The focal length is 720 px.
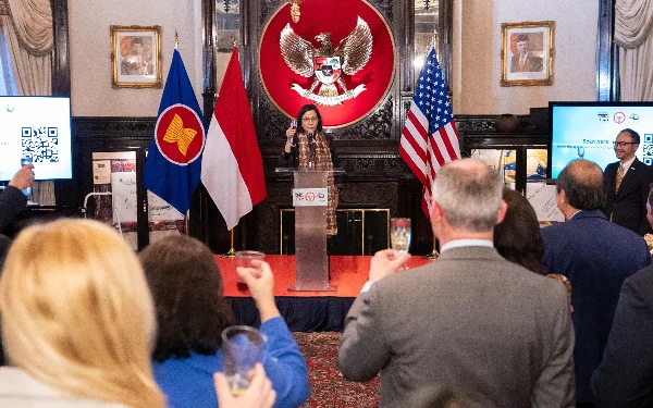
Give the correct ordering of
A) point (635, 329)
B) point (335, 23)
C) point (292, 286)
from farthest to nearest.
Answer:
point (335, 23)
point (292, 286)
point (635, 329)

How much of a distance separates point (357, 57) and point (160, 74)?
2.30 metres

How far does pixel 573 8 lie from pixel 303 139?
14.0 ft

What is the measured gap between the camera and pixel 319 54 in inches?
317

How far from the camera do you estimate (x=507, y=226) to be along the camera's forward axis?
229cm

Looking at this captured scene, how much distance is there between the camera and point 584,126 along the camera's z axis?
7371 mm

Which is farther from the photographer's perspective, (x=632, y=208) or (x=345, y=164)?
(x=345, y=164)

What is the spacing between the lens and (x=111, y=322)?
39.4 inches

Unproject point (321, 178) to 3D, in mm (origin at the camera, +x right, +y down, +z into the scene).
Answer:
(-32, -163, 4672)

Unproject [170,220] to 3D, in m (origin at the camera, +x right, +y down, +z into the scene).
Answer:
(-1.80, 0.19, 8.26)

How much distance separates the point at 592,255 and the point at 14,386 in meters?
2.46

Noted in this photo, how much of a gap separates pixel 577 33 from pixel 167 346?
7.61m

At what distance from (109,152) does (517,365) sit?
6922 millimetres

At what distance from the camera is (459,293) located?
1.80 m

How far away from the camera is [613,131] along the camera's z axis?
7.38 m

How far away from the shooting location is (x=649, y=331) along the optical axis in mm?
2014

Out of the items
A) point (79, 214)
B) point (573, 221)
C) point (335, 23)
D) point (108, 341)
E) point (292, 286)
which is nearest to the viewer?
point (108, 341)

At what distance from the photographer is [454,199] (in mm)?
1884

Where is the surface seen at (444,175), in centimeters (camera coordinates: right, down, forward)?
(32, -8, 193)

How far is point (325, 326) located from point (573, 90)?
190 inches

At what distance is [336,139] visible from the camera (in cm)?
801

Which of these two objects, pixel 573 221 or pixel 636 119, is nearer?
pixel 573 221
